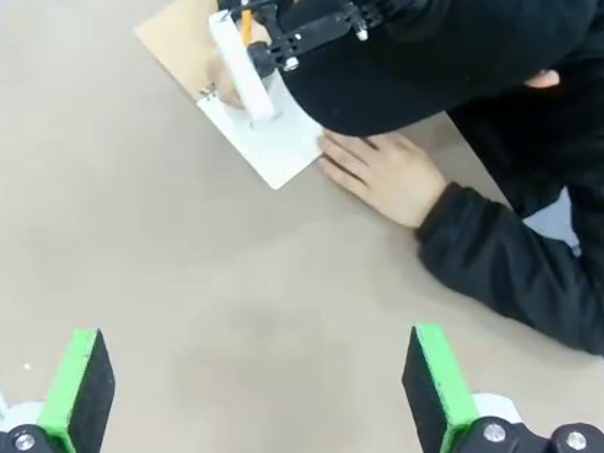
- Camera distance of the surface at <134, 73>? Give it in cm. A rough figure will do. Don't use digits.
- sixty centimetres
- How far into the scene is the surface at <276, 234>, counting from the camera? Give it in cm. A rough figure will do. Don't use digits.
- fifty-five centimetres
- From where the camera sits, does the surface at <2, 28> lie nearer than the surface at <346, 60>?
- nope
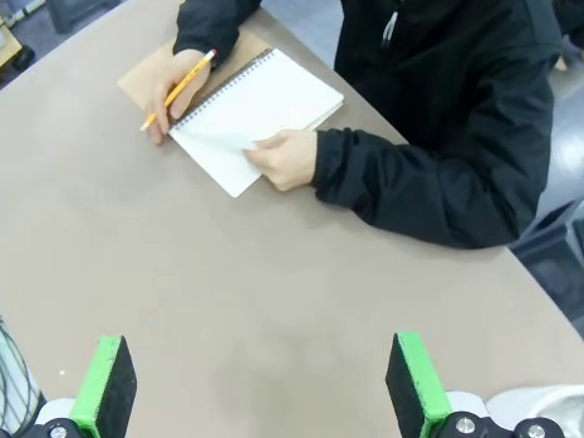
- Camera distance of the surface at <427, 320>? Give it in cm. A rough figure will do. Don't use digits.
- fifty-three centimetres
- How far into the scene is the surface at <249, 172>, counting from the camera? Give it in cm. A rough figure will do. Don't use digits.
- sixty centimetres
- From where the camera sits, does the surface at <279, 257> lie nearer than the surface at <3, 334>?
- yep
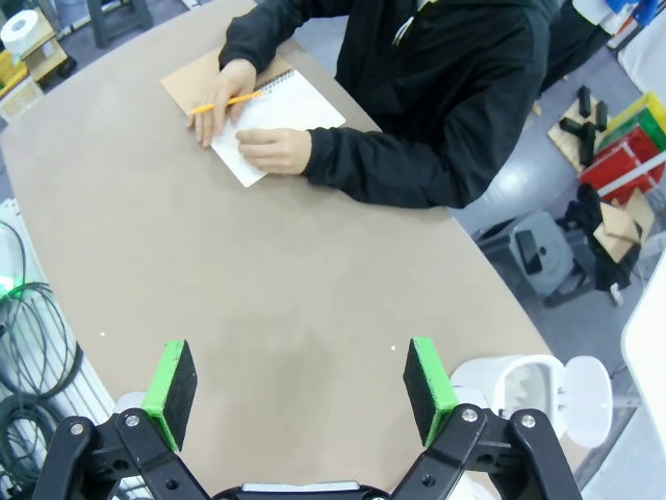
- Camera distance of the surface at <296, 221>? Give it in cm. A rough figure will do. Don't use digits.
- fifty-six centimetres
- How far into the scene is the surface at <350, 277>, counting from the camera? Give it in cm. A rough figure will do. Don't use digits.
- fifty-five centimetres
- From where the camera sits, does the surface at <111, 172> lie nearer than the surface at <465, 436>?
- nope
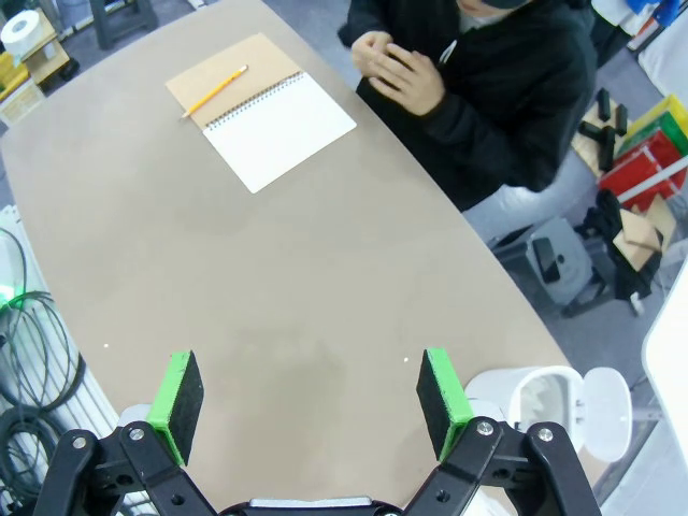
- Camera distance of the surface at <41, 301>? Give it in cm. A rough figure will do. Don't use digits.
- fifty-eight centimetres
- How far into the scene is the surface at <599, 289>, counting from the camera? Give it in cm. A rough figure will do. Don't use digits.
- one hundred forty-five centimetres
- From where the camera sits, does the surface at <626, 304> lie nearer than the surface at <378, 216>?
- nope
